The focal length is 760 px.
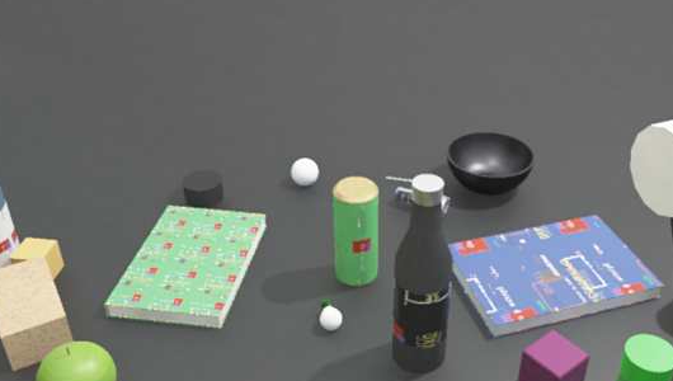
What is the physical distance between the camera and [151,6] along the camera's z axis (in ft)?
5.811

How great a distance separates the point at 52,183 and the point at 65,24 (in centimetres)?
65.1

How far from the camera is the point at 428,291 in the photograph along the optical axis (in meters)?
0.758

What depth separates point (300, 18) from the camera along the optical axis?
1.703 metres

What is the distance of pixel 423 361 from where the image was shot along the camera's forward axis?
2.670 ft

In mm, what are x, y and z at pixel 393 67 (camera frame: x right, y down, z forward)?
(112, -240, 1480)

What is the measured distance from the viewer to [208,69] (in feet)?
4.880

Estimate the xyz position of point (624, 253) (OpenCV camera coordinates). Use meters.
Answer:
(0.372, 0.081, 0.955)

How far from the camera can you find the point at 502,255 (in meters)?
0.958

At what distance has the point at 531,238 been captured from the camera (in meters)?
0.987

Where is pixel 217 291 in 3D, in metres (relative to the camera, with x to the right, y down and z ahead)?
(-0.142, 0.121, 0.920)

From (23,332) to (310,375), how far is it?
309 millimetres

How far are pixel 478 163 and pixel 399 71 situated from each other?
1.219ft

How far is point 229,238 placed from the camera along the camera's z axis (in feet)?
3.303

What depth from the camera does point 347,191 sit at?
88.6 cm

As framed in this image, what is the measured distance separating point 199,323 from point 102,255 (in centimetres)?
19.8
